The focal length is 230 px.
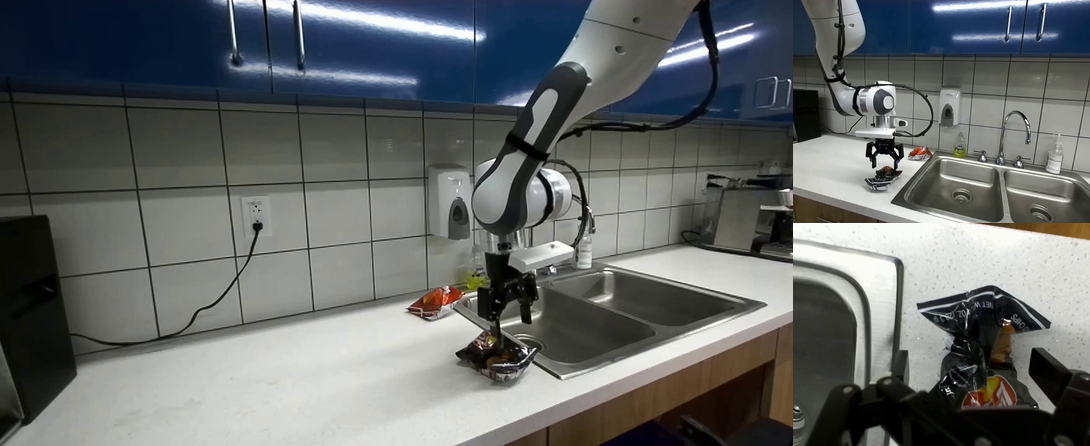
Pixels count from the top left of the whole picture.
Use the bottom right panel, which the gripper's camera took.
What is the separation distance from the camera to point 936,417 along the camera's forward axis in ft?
0.269

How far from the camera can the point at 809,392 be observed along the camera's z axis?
0.408 meters

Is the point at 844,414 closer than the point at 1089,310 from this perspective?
Yes

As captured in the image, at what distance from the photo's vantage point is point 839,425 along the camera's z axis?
0.081 m

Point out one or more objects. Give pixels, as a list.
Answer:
- packet (971, 343)

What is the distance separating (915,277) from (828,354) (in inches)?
9.78

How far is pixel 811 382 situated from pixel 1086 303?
1.437 ft

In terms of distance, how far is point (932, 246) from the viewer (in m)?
0.228

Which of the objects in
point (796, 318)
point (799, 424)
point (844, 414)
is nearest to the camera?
point (844, 414)

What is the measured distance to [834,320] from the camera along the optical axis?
14.49 inches

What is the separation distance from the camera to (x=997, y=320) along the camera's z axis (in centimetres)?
18.9

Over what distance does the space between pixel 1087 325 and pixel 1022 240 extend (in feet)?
0.381

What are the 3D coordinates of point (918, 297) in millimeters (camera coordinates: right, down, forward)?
(-25, -40, 240)

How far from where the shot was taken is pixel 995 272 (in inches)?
9.29

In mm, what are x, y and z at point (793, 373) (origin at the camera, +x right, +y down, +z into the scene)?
(-271, 71, 397)

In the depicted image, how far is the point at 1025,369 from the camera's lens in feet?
0.876

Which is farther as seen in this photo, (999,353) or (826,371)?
(826,371)

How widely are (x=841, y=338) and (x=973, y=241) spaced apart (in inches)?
10.72
